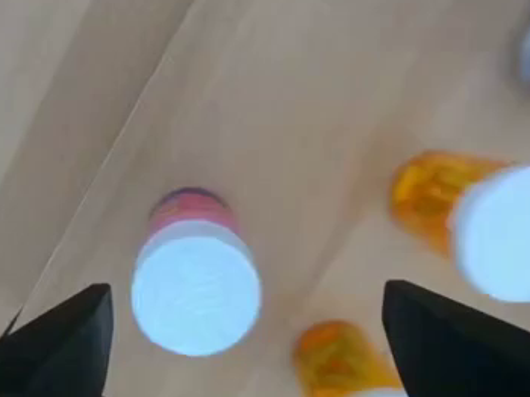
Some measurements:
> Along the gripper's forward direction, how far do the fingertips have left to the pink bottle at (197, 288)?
The pink bottle at (197, 288) is 35 millimeters ahead.
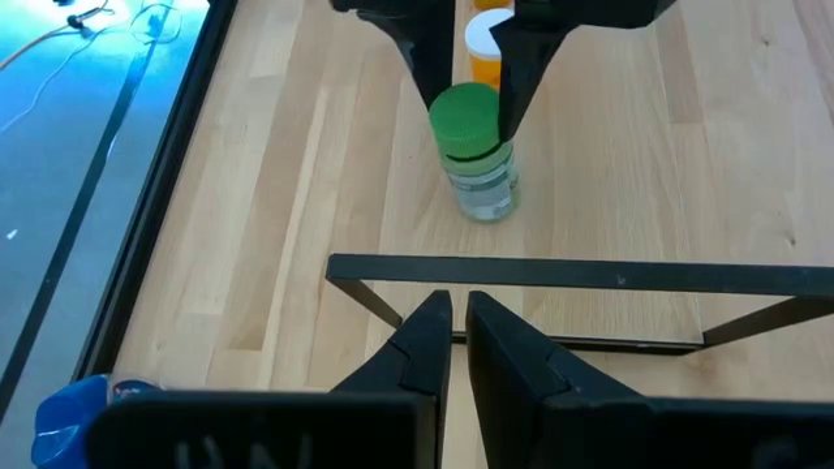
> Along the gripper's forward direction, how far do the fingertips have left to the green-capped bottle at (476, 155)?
The green-capped bottle at (476, 155) is 147 millimeters ahead.
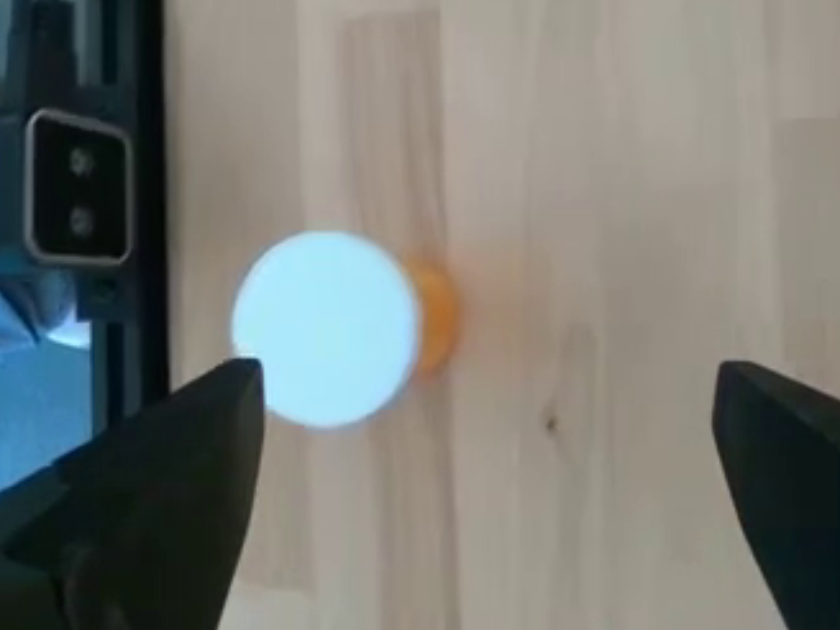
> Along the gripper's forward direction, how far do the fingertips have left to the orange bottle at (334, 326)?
The orange bottle at (334, 326) is 80 millimeters ahead.
